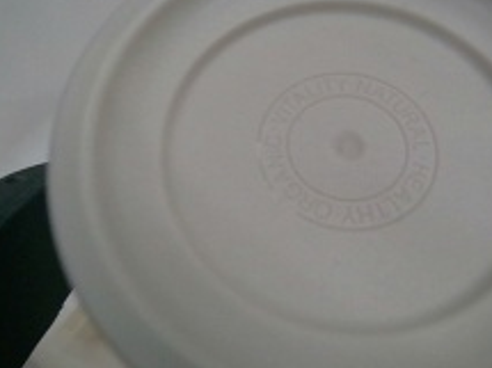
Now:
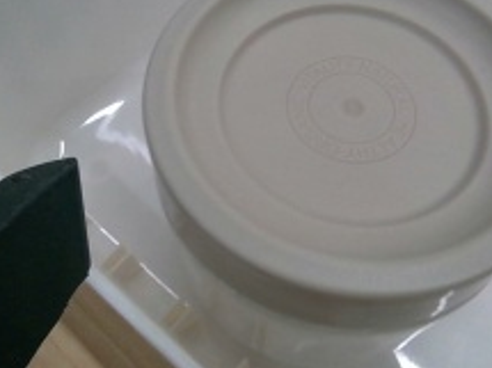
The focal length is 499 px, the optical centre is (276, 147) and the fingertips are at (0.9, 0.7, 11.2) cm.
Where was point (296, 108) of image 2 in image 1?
[269, 152]
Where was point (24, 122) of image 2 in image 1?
out of view
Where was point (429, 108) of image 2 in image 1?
[455, 142]
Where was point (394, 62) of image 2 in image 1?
[404, 78]
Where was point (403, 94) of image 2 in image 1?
[419, 124]
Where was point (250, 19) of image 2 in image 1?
[209, 26]
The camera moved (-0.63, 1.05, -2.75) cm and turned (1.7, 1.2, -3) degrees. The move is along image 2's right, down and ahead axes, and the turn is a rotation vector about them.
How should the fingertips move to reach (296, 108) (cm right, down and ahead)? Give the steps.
Match in image 1: (269, 152)
Lens distortion: small
Corrected for the turn = (269, 152) rotated by (-1.7, -1.2, 3) degrees = (258, 166)
Shift in y = 166 − 108 = 58 px
Pixels from centre = 166 − 147 = 19 px
Depth = (focal length × move down − pixels from centre × move ahead) ÷ shift = (499 × 1.05 − 19 × (-2.75)) ÷ 58 = (523.95 − (-52.25)) ÷ 58 = 576.2 ÷ 58 = 9.9 cm
Right of the camera = (x − centre x) × depth ÷ focal length = (296 − 276) × 9.9 ÷ 499 = 0.4 cm
Down from the camera = (y − centre y) × depth ÷ focal length = (108 − 147) × 9.9 ÷ 499 = -0.8 cm
Offset = (right, down, depth) − fingertips = (0.4, -0.8, 9.9) − (0.9, 0.7, 11.2) = (-0.5, -1.5, -1.3) cm
Between the fingers? maybe
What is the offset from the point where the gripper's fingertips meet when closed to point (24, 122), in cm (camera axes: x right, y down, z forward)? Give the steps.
Match in image 1: out of view, so can't triangulate
Depth ≈ 16.8 cm
Right of the camera = (x − centre x) × depth ÷ focal length = (24 − 276) × 16.8 ÷ 499 = -8.5 cm
Down from the camera = (y − centre y) × depth ÷ focal length = (122 − 147) × 16.8 ÷ 499 = -0.8 cm
Offset = (right, down, depth) − fingertips = (-8.5, -0.8, 16.8) − (0.9, 0.7, 11.2) = (-9.4, -1.5, 5.6) cm
Between the fingers? no
